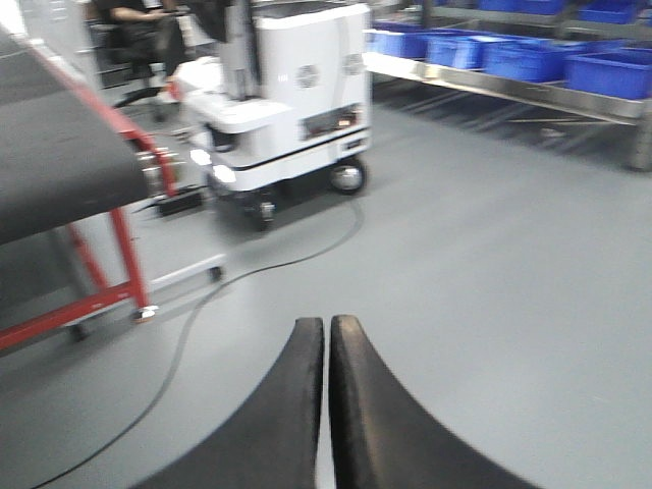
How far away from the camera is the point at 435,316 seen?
1640 mm

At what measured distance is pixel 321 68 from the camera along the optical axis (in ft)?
6.633

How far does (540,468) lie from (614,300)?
2.408ft

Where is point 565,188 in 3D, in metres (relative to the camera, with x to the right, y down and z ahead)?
(1.114, -0.177, 2.340)

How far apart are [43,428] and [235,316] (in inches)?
24.41

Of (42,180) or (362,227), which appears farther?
(362,227)

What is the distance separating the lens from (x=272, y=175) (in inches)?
82.81

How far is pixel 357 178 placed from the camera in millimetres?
2374

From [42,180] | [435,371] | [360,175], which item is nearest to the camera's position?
[42,180]

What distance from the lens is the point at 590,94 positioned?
7.676 feet

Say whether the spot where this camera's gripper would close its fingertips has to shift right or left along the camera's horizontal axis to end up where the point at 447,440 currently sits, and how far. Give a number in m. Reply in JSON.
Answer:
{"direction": "right", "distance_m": 0.017}

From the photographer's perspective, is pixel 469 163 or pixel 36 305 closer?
pixel 36 305

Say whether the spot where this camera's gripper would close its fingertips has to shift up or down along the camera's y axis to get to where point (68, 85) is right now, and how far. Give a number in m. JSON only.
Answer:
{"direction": "up", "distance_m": 0.445}

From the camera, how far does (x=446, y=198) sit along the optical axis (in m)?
2.356

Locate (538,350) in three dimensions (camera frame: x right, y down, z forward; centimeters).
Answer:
(62.3, 36.2, 147.7)

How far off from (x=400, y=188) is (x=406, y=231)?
16.24 inches

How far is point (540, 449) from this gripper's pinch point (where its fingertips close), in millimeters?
1299

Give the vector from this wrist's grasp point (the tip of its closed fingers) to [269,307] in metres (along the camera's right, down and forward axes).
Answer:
(-0.192, 0.248, 1.622)

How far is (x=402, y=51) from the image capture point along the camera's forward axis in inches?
130.99

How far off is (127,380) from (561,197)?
6.281ft

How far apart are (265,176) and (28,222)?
1327 mm

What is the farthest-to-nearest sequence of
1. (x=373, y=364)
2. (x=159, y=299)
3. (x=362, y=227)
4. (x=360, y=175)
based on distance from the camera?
(x=360, y=175), (x=362, y=227), (x=159, y=299), (x=373, y=364)

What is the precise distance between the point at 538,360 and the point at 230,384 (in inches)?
34.81

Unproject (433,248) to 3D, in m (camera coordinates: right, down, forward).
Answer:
(0.430, 0.083, 1.990)

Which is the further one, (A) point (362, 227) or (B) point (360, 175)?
(B) point (360, 175)

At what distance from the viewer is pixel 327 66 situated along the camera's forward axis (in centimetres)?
203.2

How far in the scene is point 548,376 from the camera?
1397mm
